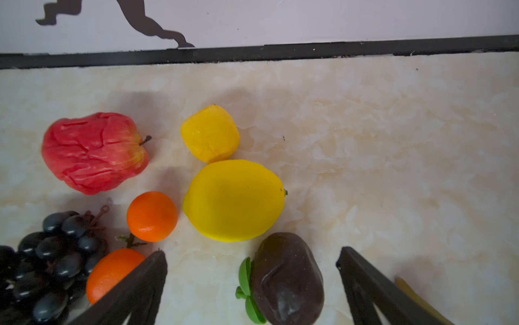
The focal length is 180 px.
> Seen from the reverse side of a transparent slide of this photo, which side of the dark fruit at pixel x=51, y=249 is the small yellow fruit at pixel x=209, y=133 on: right or left?
left
> If this photo were flipped top-to-bottom, which side of the lemon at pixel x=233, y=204 would the dark fruit at pixel x=51, y=249 be on: right or left?
left
> After rotating the image 180 degrees, would the lemon be shown lower than the small yellow fruit at pixel x=209, y=133?
no
